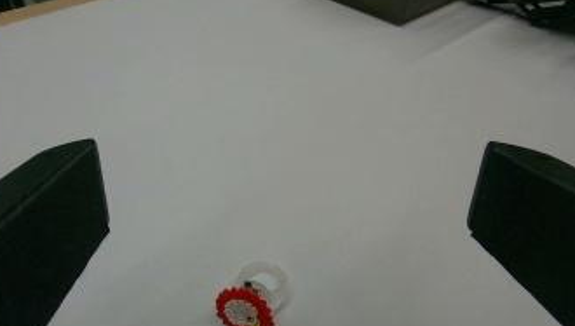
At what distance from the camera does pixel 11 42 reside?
0.334 m

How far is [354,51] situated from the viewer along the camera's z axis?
13.00 inches

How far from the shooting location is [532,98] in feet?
0.931

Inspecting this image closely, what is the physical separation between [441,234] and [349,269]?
52 millimetres

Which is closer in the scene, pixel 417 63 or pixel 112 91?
pixel 112 91

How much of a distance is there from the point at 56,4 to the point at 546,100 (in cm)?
47.4

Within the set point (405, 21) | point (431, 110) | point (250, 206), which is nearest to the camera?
point (250, 206)

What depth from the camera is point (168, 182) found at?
0.693 feet

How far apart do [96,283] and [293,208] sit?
0.101 m

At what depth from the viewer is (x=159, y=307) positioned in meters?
0.157

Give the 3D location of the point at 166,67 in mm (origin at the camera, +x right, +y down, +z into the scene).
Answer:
(-100, -79, 306)

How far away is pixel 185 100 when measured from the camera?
0.272 meters

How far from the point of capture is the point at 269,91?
0.281 meters

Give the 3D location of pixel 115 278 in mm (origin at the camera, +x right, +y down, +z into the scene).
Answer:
(-79, 53, 166)

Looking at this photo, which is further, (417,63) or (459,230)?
(417,63)

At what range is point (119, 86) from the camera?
0.932ft

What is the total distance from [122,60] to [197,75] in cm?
7.3
